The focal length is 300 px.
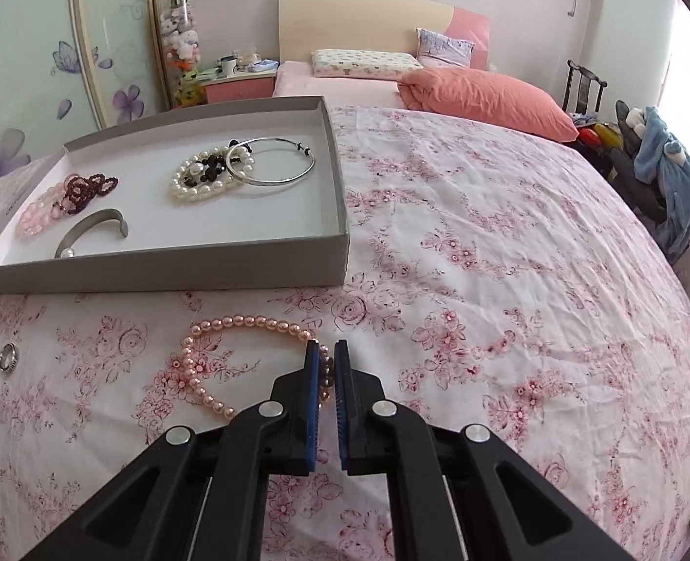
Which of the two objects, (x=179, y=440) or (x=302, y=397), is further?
(x=302, y=397)

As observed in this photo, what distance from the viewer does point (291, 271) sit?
5.43 inches

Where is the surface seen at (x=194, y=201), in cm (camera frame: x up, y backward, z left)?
(5.7, -19.1, 10.7)

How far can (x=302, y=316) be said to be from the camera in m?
0.14

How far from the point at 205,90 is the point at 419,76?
1.34 metres

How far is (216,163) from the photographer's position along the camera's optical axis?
0.688 ft

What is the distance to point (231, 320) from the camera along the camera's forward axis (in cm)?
13.6

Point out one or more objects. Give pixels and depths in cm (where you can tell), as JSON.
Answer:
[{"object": "white pearl bracelet", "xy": [195, 178]}, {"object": "pink floral cloth", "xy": [474, 251], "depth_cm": 17.8}, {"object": "orange pillow", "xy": [488, 95], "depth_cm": 85.0}, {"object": "grey tray", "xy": [157, 271], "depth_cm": 12.6}, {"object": "thin silver bangle", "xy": [278, 164]}, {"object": "pink pearl bracelet", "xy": [228, 323]}]

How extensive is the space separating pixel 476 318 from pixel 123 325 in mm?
188

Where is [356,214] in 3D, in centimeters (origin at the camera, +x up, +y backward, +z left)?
(4.3, -19.1, -0.8)

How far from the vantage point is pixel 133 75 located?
1157mm

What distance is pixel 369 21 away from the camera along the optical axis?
4.684ft

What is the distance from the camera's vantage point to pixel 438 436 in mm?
73

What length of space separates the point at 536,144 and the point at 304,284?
39.8 centimetres

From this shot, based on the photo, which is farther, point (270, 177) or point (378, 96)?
point (378, 96)

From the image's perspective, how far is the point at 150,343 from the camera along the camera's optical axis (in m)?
0.12

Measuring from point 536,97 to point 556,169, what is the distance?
0.99 metres

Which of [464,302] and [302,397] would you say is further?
[464,302]
